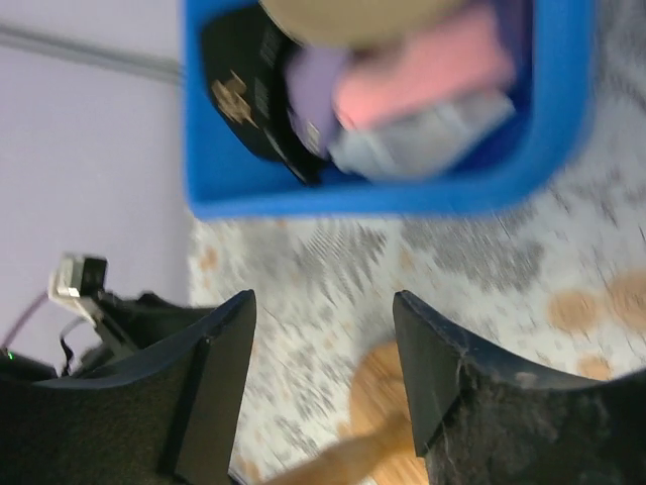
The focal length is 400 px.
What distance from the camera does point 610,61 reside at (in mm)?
237

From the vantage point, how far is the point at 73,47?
0.683 meters

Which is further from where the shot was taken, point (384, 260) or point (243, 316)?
point (384, 260)

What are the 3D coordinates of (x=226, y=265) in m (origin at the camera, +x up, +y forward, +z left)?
(-0.030, 0.654, 0.165)

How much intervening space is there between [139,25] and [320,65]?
0.530 meters

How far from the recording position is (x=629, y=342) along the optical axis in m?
0.236

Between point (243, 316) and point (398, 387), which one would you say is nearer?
point (243, 316)

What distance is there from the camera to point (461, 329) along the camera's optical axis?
0.105m

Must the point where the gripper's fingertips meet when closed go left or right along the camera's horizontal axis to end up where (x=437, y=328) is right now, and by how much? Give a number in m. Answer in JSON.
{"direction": "right", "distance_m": 0.030}

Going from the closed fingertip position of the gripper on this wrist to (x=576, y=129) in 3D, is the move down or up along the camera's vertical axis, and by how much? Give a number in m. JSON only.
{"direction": "up", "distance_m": 0.064}

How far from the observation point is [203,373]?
9.0 cm

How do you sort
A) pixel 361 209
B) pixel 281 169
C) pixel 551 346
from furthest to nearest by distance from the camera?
pixel 281 169, pixel 551 346, pixel 361 209

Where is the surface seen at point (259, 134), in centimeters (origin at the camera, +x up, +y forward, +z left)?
(10.2, 35.8, 6.0)

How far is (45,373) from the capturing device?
34.2 centimetres

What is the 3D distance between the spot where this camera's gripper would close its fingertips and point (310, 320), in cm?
34.0

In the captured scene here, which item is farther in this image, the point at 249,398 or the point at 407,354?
the point at 249,398

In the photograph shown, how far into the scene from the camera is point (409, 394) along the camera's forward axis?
0.126 meters

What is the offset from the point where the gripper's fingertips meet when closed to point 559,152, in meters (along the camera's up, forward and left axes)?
(0.055, 0.003, -0.091)

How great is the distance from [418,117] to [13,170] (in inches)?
28.00

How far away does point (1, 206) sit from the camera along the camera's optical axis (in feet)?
2.110

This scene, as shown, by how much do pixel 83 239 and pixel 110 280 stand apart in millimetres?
90

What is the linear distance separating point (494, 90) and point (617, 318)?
0.158 metres

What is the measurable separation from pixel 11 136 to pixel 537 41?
0.789 metres

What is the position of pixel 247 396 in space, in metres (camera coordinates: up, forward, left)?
(-0.234, 0.616, 0.123)

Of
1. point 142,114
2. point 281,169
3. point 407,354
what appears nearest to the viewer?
point 407,354

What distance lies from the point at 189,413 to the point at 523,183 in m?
0.146

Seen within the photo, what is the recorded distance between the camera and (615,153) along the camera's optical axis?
23.7cm
